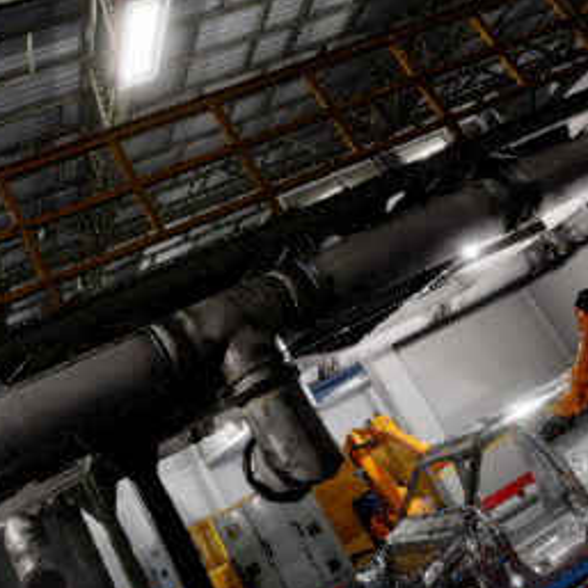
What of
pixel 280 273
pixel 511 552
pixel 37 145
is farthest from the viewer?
pixel 37 145

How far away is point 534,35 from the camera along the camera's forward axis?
7.81m

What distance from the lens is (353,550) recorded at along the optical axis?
1496 centimetres

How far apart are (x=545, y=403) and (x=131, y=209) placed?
1142 centimetres

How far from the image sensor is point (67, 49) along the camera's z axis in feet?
34.4

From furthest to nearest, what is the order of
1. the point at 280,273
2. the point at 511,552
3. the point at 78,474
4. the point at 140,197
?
the point at 78,474 > the point at 511,552 > the point at 140,197 > the point at 280,273

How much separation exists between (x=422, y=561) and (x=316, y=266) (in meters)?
3.77

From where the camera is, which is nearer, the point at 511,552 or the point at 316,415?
the point at 316,415

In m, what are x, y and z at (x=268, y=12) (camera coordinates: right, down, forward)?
(-0.52, -4.81, 12.56)

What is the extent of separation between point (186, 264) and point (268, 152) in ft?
41.7

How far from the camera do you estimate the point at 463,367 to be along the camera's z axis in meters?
14.7

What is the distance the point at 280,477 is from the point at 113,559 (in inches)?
948

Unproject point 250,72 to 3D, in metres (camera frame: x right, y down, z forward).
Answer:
(-0.94, -4.30, 14.18)

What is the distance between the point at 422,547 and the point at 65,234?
1131cm

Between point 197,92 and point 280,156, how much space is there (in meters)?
5.41

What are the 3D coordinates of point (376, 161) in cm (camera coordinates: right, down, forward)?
(153, -271, 1538)

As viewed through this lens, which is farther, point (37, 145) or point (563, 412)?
point (37, 145)

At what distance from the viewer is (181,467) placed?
93.6 ft

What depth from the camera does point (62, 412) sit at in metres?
4.52

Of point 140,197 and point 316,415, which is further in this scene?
point 140,197

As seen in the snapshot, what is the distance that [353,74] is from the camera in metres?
16.9

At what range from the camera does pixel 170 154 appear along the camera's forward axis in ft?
50.5

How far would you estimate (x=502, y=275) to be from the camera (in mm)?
11713
